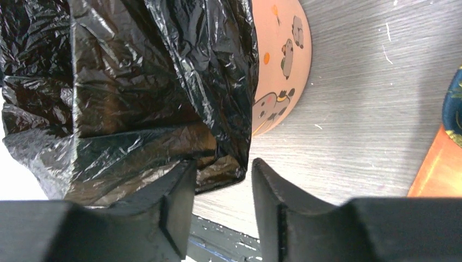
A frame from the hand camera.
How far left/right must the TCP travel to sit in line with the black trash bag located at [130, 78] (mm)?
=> Left: 40 mm.
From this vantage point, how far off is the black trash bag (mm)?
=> 103 mm.
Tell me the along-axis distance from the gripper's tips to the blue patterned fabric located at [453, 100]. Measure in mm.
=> 33 mm.
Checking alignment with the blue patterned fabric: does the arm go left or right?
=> Right.
